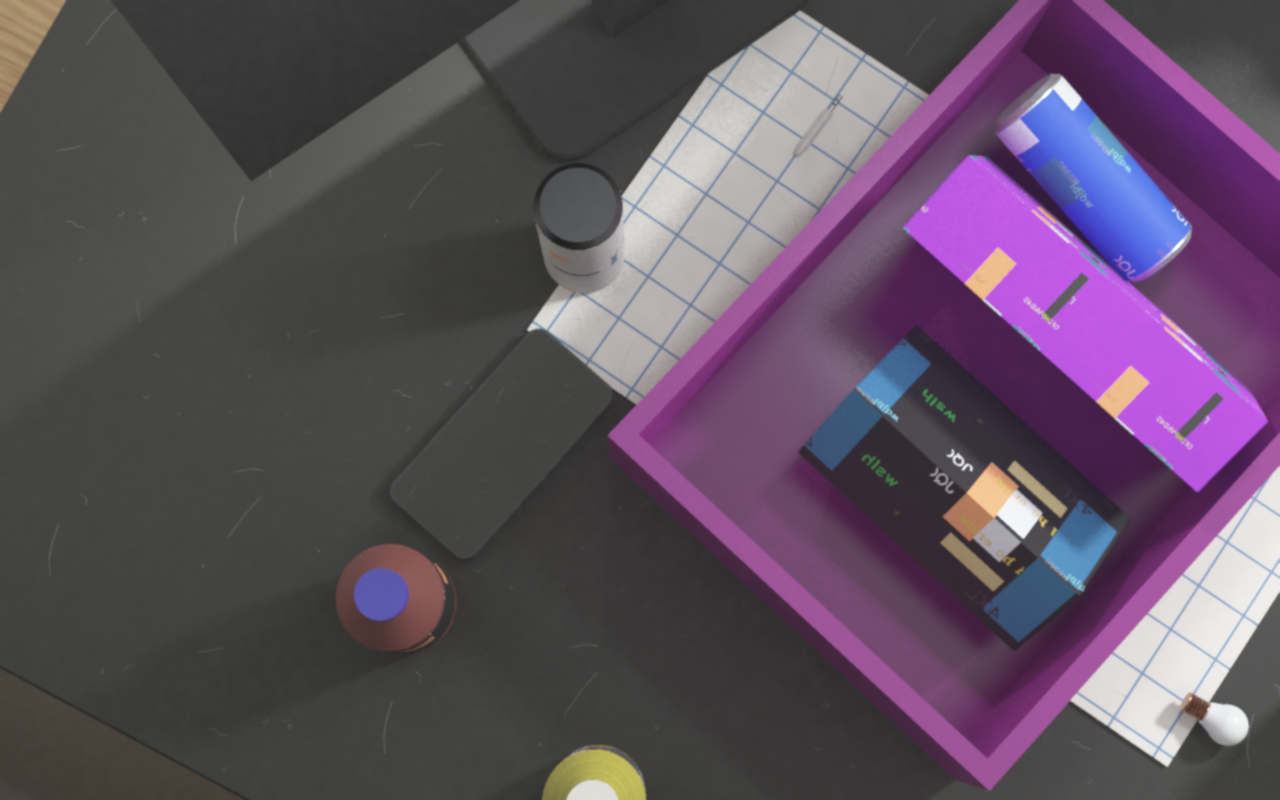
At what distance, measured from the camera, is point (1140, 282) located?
1265 mm

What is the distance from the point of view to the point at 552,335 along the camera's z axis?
1253mm

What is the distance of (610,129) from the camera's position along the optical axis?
1270 mm

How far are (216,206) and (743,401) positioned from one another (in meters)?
0.372

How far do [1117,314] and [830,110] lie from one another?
27.2 cm

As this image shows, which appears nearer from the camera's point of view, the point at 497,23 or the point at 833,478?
the point at 833,478

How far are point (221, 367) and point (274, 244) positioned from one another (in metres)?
0.088

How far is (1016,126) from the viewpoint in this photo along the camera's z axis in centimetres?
118.5

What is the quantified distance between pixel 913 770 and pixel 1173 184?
0.421 m

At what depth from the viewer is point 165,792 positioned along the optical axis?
1.564m

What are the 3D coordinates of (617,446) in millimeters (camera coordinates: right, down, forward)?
(-13, 28, 1142)

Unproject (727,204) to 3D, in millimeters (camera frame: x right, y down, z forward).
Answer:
(58, -129, 1273)

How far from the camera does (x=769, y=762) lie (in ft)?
4.014

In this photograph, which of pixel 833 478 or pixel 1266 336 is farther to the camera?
pixel 1266 336

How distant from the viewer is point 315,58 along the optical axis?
106.6cm

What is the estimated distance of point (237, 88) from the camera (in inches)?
40.73
